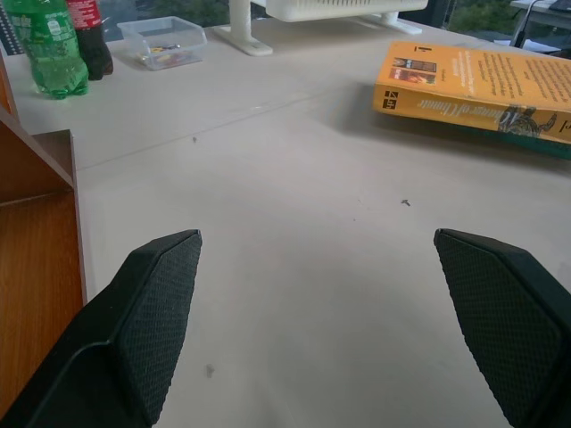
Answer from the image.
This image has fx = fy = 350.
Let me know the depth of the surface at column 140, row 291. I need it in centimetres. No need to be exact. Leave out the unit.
6
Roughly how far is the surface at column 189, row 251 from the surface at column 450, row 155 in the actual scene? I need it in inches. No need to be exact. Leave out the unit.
13
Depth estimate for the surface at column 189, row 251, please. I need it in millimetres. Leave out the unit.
94
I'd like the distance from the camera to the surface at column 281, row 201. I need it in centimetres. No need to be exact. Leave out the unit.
29
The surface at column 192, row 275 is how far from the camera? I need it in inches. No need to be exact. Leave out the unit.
4
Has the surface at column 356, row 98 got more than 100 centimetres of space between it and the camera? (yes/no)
No
